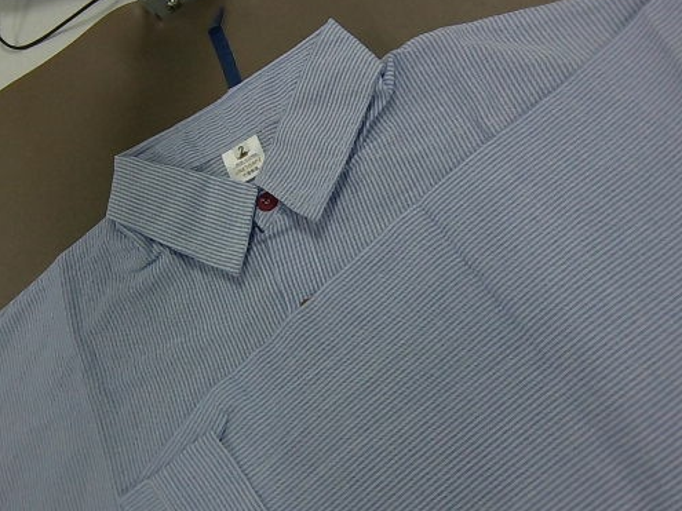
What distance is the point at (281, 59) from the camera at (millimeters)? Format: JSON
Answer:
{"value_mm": 392}
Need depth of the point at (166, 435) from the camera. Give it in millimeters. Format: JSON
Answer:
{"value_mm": 359}
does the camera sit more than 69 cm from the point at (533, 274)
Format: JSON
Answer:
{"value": false}
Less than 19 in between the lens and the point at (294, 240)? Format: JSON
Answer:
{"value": true}
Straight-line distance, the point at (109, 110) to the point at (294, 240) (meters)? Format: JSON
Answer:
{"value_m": 0.176}
